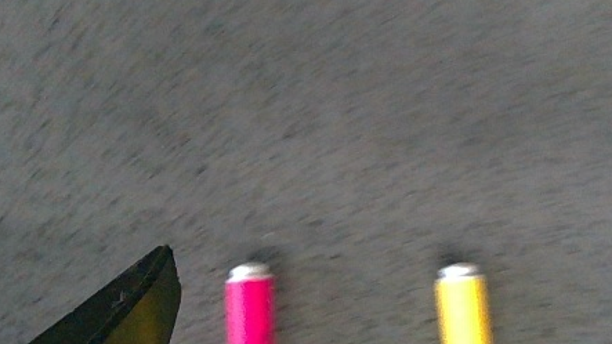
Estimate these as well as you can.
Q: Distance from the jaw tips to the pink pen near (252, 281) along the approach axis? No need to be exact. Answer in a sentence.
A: The fingertips would draw even with the pink pen near (252, 281) after a forward move of 6 centimetres.
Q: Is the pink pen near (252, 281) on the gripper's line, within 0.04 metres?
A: no
